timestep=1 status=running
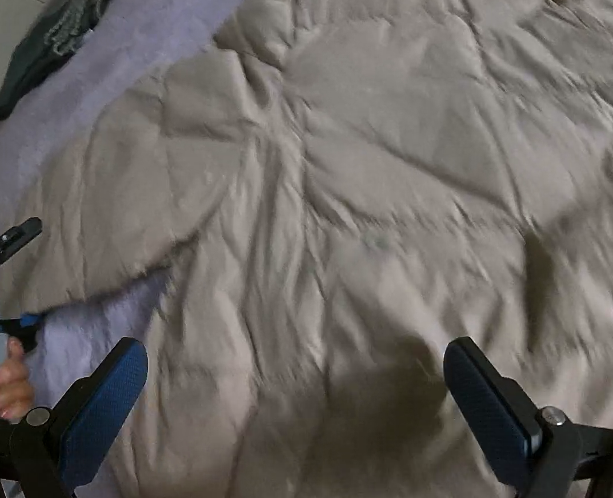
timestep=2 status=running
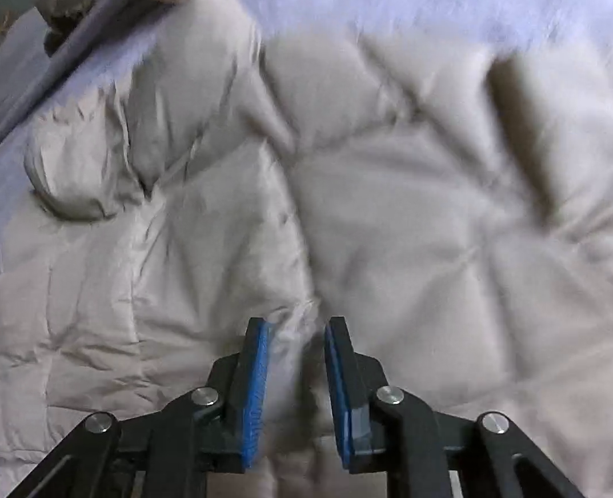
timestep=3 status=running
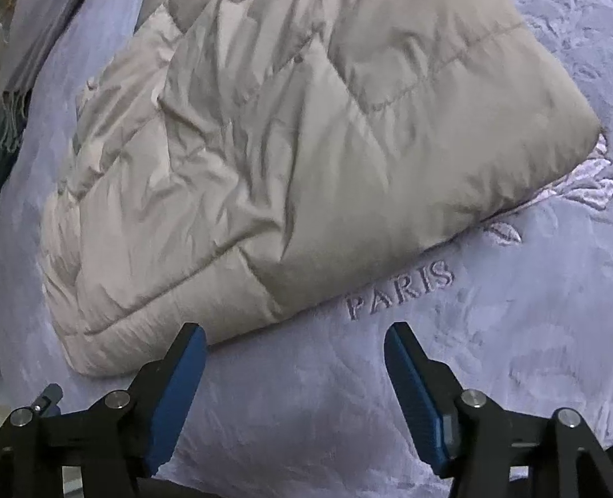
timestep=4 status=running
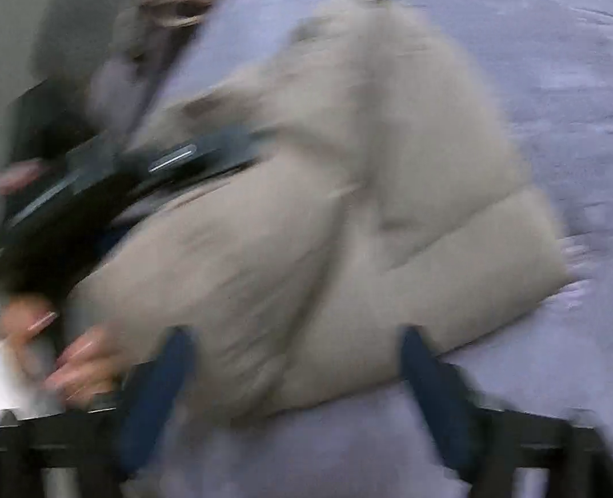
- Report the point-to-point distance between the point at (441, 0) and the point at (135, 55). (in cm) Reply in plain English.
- The Euclidean distance from the point at (441, 0) to the point at (135, 55) measures 69.8 cm.
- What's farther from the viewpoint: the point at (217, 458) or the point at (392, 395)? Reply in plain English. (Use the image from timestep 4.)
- For the point at (217, 458) versus the point at (392, 395), the deeper object is the point at (217, 458).
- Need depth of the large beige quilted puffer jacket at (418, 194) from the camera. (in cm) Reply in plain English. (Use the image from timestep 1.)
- The large beige quilted puffer jacket at (418, 194) sits 14.2 cm from the camera.
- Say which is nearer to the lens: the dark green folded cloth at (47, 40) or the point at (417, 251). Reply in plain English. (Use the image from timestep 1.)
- Comparing how far the dark green folded cloth at (47, 40) and the point at (417, 251) are from the camera, the nearer is the point at (417, 251).
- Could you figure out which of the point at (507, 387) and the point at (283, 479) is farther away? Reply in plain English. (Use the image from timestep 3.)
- Between the point at (507, 387) and the point at (283, 479), the more distant from the lens is the point at (283, 479).
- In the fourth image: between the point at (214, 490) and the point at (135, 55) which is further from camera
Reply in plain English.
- Of the two, the point at (214, 490) and the point at (135, 55), the farther is the point at (135, 55).
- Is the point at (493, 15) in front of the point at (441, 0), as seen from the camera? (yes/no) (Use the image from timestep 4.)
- Yes
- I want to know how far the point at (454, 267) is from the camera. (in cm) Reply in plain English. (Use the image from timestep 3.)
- The camera is separated from the point at (454, 267) by 16.7 cm.
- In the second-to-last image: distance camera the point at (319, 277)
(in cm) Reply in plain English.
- Relative to the camera, the point at (319, 277) sits at a depth of 15.4 cm.
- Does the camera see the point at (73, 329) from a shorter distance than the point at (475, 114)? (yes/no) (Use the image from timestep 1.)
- No
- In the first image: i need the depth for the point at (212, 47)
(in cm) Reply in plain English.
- The photo places the point at (212, 47) at a depth of 21.8 cm.
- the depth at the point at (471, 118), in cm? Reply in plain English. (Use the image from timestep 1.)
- The point at (471, 118) has a depth from the camera of 13.9 cm.
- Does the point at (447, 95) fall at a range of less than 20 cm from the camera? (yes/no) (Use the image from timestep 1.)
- Yes
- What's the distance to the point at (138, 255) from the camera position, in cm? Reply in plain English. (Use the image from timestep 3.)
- The point at (138, 255) appears at a camera distance of 22.0 cm.
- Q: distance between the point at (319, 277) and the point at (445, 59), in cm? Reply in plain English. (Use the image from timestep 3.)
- The segment joining the point at (319, 277) and the point at (445, 59) has a length of 10.6 cm.
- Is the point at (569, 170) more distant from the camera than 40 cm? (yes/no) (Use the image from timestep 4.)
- No
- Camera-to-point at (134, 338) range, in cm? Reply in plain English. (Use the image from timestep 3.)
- The depth at the point at (134, 338) is 23.1 cm.
